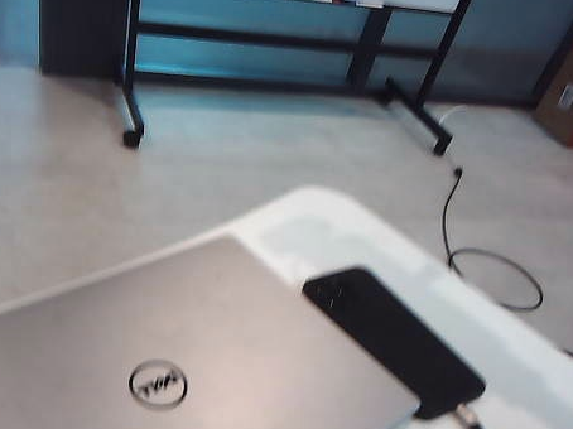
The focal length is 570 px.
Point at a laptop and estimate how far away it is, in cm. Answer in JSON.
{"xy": [218, 396], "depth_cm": 39.6}
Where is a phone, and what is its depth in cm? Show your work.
Position in the image: (350, 295)
Edge pixels: (327, 275), (458, 406)
Span in the image = sqrt((458 - 327)^2 + (406 - 275)^2) = 185 px
True span ≈ 15.8 cm
Depth = focal length * true span / span in the image = 570 * 15.8 / 185 = 48.7 cm
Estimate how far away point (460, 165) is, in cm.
238.6
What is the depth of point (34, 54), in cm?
237.3
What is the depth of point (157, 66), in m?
2.363
